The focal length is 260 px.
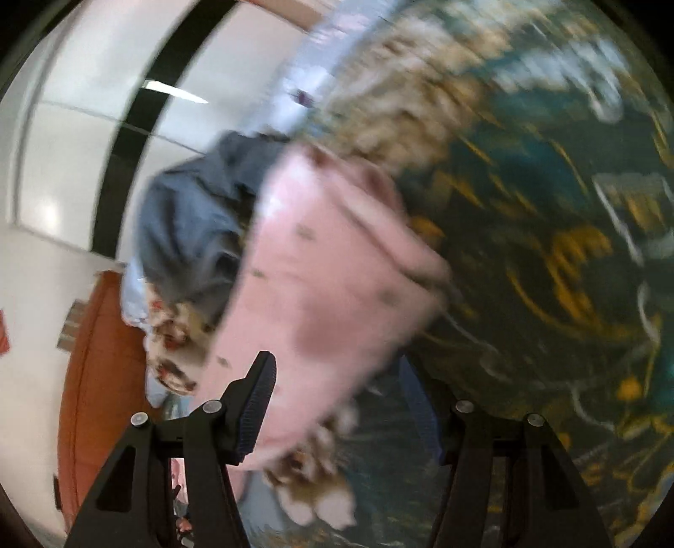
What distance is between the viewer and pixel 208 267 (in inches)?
12.70

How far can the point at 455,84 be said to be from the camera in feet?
0.523

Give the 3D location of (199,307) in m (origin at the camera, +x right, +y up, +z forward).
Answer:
(-0.200, -0.028, 0.342)

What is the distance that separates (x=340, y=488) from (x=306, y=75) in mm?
623

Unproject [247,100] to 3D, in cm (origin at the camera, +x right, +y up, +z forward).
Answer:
(-55.2, 118.1, 123.0)

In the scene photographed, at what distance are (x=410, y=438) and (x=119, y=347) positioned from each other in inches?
62.45

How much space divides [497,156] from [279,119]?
0.447m

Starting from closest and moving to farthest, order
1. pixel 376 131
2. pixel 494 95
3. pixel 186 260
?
pixel 494 95 < pixel 376 131 < pixel 186 260

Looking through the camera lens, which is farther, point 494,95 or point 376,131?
point 376,131

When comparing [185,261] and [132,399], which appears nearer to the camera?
[185,261]

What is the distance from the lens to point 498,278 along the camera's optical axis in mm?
113

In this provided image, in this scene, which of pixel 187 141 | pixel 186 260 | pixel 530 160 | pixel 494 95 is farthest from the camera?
pixel 187 141

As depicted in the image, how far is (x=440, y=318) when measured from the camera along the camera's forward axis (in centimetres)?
13.4

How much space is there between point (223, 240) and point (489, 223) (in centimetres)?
31.5

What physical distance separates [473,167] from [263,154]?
0.323 m

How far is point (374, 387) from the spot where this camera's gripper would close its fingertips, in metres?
0.046

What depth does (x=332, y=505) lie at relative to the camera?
0.145 metres

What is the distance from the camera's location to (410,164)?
0.594ft

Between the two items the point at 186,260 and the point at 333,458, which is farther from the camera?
the point at 186,260

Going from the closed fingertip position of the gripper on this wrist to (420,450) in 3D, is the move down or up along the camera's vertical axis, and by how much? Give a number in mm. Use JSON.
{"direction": "down", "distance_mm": 53}

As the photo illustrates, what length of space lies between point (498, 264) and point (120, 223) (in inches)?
83.78

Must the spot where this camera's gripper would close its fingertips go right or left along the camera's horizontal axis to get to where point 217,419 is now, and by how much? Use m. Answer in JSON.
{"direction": "left", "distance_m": 0.038}

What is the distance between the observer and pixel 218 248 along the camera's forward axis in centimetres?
31.9

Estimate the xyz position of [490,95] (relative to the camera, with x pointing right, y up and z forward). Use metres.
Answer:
(0.121, 0.151, 0.130)

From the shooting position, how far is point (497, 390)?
0.098 meters

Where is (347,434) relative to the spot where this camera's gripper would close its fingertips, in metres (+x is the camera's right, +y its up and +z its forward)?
(0.007, -0.067, 0.032)

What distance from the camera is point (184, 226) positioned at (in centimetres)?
32.5
